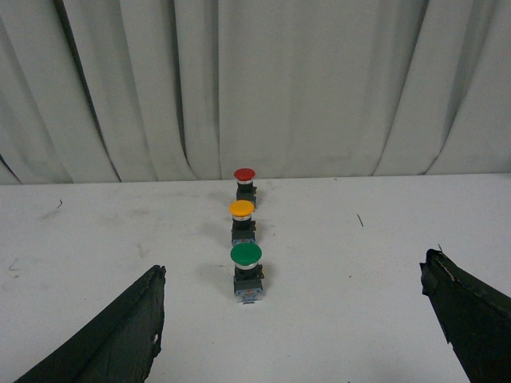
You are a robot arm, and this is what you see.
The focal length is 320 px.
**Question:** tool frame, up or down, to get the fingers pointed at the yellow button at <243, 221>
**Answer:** down

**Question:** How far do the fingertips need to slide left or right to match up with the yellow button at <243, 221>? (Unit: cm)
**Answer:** left: 2.7 cm

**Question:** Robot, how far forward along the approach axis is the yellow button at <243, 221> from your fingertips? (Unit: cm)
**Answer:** approximately 31.4 cm

